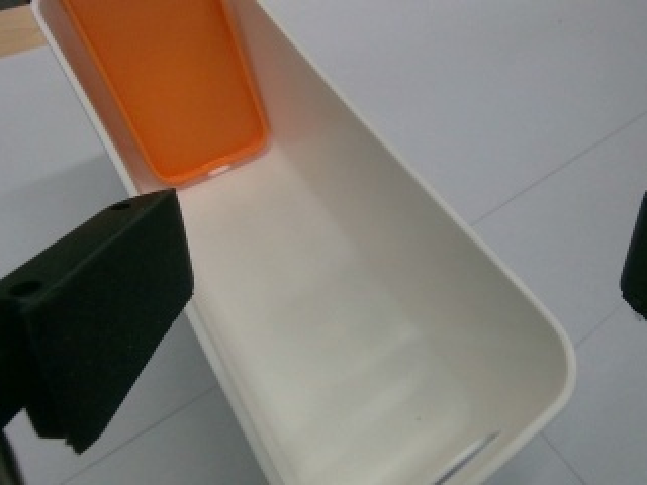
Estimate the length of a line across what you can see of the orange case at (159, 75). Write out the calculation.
Real span ≈ 7.5 cm
Edge pixels: (115, 99), (237, 35)
Span in the image = √((237 - 115)² + (99 - 35)²) = 138 px
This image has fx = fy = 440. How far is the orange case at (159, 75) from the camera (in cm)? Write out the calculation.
Depth = focal length × real span / span in the image = 440 × 7.5 / 138 = 23.9 cm
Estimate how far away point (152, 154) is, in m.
0.255
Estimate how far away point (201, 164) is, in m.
0.272
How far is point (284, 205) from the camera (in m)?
0.267
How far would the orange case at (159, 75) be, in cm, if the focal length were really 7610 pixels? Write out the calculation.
Depth = focal length × real span / span in the image = 7610 × 7.5 / 138 = 413.6 cm
